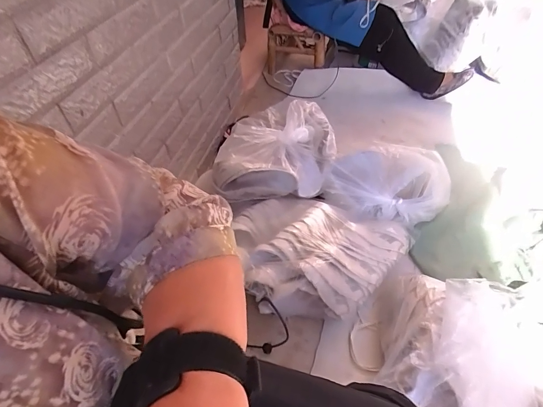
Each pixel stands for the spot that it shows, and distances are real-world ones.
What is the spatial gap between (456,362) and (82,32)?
883mm

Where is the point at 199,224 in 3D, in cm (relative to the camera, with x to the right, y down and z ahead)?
(-5.1, 1.5, 23.6)

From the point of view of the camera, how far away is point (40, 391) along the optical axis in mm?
168

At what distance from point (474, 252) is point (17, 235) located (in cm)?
111.5

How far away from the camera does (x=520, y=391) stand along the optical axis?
62.5 cm

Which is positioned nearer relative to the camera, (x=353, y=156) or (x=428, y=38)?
(x=353, y=156)

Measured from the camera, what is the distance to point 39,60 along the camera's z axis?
1.694 ft

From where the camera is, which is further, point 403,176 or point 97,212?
point 403,176

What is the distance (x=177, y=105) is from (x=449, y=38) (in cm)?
147.8

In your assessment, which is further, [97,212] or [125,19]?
[125,19]

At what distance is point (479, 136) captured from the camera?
178.8 centimetres

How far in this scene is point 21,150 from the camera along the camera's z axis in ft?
0.585

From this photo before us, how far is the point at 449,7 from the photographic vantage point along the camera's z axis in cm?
170.4

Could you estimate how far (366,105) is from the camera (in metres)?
1.584

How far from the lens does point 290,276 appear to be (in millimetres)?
739

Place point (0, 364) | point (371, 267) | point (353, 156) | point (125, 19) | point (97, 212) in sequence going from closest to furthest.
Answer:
point (0, 364), point (97, 212), point (125, 19), point (371, 267), point (353, 156)

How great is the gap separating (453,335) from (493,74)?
154.2 cm

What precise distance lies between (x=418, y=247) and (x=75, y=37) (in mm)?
933

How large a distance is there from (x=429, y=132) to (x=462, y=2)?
708 mm

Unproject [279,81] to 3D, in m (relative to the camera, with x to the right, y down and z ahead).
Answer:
(0.042, -0.616, 1.699)

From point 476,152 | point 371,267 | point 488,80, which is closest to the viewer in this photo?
point 371,267

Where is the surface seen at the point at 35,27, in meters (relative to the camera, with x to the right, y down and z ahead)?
(-0.352, -0.263, 0.501)

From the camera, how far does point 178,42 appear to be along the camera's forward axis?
0.893m
